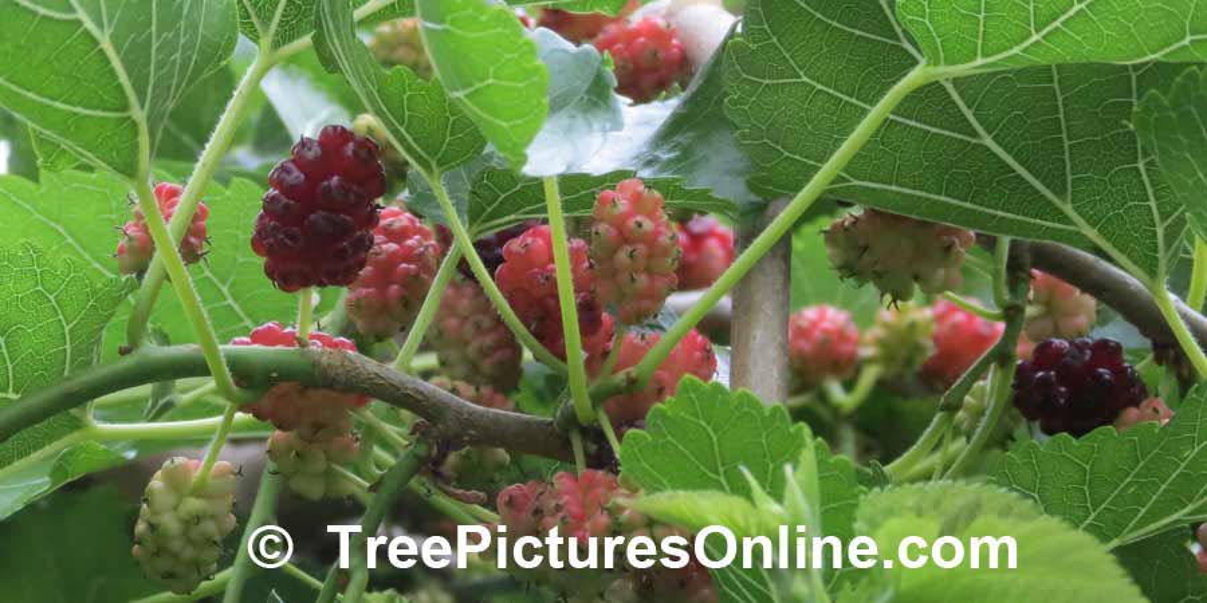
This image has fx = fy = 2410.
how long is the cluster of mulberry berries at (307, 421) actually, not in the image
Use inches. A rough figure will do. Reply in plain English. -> Physically, the cluster of mulberry berries at (307, 421) is about 1 in in length.
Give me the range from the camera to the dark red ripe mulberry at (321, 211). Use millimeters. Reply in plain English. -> In camera coordinates, the dark red ripe mulberry at (321, 211) has a depth of 306 mm.
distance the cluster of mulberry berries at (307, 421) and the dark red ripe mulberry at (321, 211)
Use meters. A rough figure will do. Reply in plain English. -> A string stretched from the cluster of mulberry berries at (307, 421) to the dark red ripe mulberry at (321, 211) would measure 0.03 m.
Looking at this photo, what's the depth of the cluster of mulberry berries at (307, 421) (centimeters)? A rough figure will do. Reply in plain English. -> Relative to the camera, the cluster of mulberry berries at (307, 421) sits at a depth of 31 cm.
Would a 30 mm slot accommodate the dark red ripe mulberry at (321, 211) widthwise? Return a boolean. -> True
